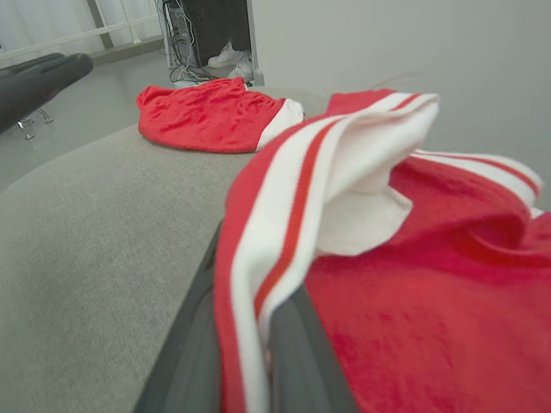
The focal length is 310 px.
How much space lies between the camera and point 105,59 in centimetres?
237.2

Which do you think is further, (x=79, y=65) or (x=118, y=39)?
(x=118, y=39)

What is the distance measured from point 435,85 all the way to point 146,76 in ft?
6.263

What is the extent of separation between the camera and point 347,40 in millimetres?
711

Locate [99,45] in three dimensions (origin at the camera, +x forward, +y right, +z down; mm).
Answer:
(2335, -1442, -1324)

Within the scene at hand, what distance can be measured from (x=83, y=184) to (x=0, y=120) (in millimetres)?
224

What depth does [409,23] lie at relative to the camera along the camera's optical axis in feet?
1.943

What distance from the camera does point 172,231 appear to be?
246 mm

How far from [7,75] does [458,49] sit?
2.140ft

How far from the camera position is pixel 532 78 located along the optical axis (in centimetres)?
48.8

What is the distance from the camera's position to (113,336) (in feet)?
0.600

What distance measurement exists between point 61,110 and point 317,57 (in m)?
1.662

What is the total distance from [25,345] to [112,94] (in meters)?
1.982

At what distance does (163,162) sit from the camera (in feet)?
1.112

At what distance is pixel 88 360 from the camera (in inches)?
6.82

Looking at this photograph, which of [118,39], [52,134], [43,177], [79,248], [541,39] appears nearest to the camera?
[79,248]

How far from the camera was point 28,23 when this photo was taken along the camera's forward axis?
1998 millimetres

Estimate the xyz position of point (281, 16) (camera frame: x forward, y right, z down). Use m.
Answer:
(0.828, 0.017, -0.523)

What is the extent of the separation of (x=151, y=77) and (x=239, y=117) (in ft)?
6.188

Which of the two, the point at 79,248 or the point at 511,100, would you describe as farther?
the point at 511,100

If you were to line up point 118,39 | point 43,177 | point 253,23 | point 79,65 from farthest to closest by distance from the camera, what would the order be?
point 118,39 → point 253,23 → point 43,177 → point 79,65

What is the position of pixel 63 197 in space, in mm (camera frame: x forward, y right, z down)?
(314, -235, -10)

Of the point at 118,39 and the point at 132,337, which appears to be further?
the point at 118,39
